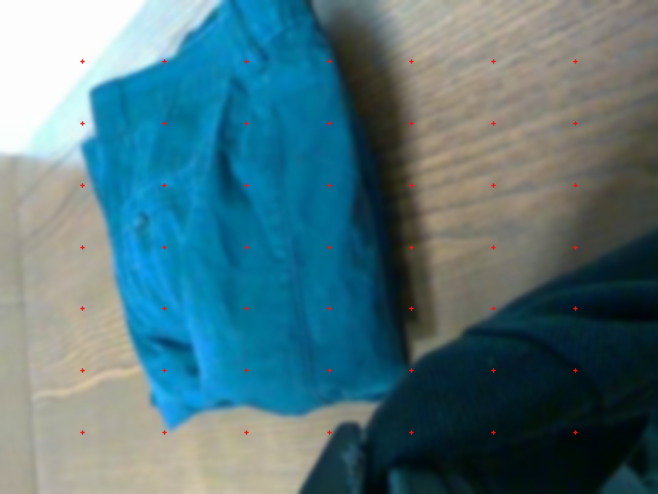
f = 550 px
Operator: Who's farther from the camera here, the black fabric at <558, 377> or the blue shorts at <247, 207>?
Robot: The blue shorts.
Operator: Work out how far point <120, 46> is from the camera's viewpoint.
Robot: 593 millimetres.
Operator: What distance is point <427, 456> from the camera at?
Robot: 79 millimetres.
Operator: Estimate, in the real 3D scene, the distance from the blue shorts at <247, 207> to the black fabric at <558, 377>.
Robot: 223 millimetres.
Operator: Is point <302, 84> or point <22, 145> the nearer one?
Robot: Point <302, 84>.
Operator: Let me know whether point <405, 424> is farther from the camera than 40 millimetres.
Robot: Yep.
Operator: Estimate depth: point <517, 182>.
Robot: 277 millimetres.
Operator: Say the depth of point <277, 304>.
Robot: 279 millimetres.
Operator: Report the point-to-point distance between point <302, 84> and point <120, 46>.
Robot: 388 millimetres.
